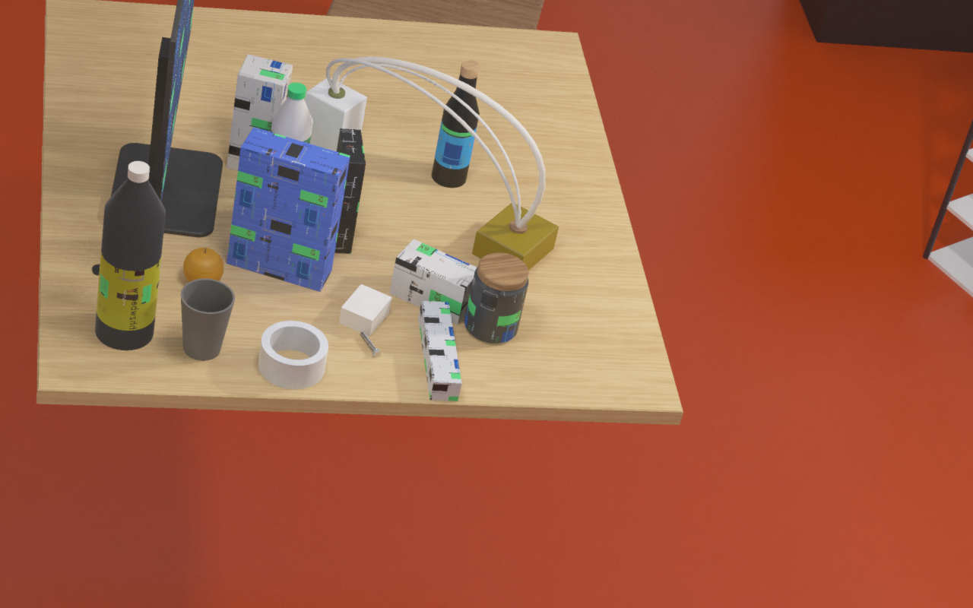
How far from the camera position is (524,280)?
3.59 meters

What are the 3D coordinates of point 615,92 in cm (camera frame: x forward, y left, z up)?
(578.2, -31.8, 52.3)

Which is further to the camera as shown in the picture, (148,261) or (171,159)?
(171,159)

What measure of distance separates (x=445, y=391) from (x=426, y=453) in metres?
1.18

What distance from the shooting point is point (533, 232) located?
380.5 cm

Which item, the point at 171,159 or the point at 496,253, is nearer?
the point at 496,253

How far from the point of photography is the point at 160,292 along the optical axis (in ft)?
11.87

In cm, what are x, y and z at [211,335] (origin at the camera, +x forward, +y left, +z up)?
(347.5, 40.8, -4.7)

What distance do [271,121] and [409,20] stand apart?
127.5 centimetres

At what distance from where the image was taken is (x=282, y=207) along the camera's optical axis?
3.60 m

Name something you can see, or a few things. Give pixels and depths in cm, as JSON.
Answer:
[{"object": "block", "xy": [365, 310], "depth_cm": 361.4}, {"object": "jar", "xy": [496, 298], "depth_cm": 358.9}]

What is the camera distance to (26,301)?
4.83 meters

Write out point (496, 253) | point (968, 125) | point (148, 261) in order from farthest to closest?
point (968, 125)
point (496, 253)
point (148, 261)

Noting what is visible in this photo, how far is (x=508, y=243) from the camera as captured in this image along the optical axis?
3.77 meters

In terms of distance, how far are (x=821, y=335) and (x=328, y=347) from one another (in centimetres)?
193.6

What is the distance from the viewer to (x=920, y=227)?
5.56m

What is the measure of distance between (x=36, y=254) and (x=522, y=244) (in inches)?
60.88

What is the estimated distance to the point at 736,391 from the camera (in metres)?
4.99
